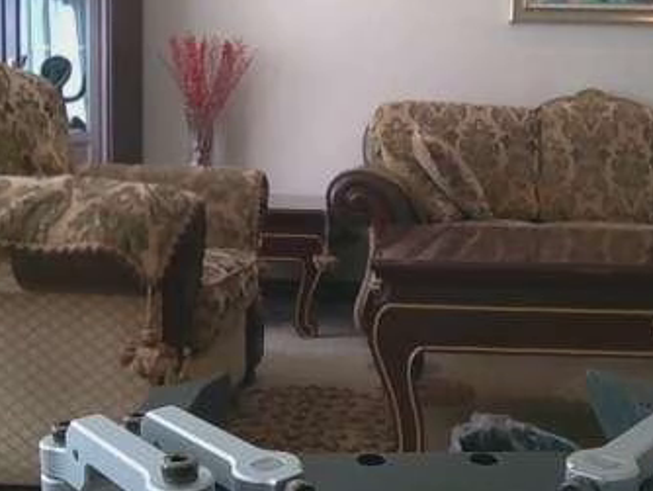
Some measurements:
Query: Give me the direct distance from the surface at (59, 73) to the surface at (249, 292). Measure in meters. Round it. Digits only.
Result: 1.9
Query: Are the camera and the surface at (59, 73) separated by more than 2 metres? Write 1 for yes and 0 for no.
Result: 1
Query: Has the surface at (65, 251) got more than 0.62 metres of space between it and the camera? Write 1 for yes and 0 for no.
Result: 1
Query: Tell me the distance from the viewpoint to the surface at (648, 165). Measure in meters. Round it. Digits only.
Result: 3.3
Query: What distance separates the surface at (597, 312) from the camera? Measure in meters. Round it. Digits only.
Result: 1.6
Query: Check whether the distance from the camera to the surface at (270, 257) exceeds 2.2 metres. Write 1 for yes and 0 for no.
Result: 1
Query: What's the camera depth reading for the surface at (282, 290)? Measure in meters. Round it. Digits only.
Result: 3.8
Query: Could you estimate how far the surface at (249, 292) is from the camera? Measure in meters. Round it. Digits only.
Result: 2.1
